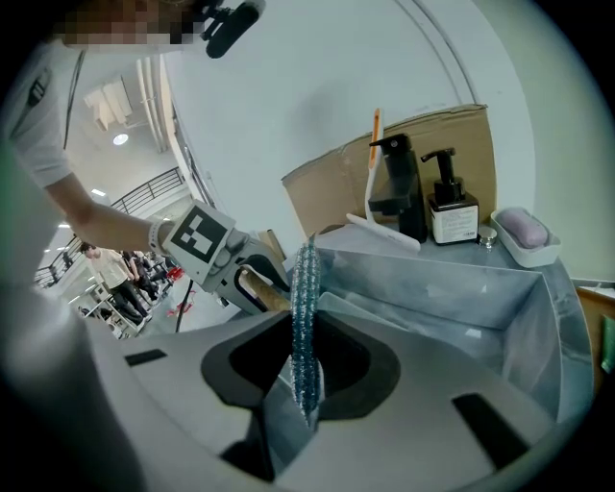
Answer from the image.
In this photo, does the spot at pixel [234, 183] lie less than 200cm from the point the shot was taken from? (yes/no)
Yes.

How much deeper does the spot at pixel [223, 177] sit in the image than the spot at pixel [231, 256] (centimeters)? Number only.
89

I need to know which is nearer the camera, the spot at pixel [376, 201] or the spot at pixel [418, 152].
spot at pixel [376, 201]

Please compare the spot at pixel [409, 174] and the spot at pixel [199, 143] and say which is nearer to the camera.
spot at pixel [409, 174]

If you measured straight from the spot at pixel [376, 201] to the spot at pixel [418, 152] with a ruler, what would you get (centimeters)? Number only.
20

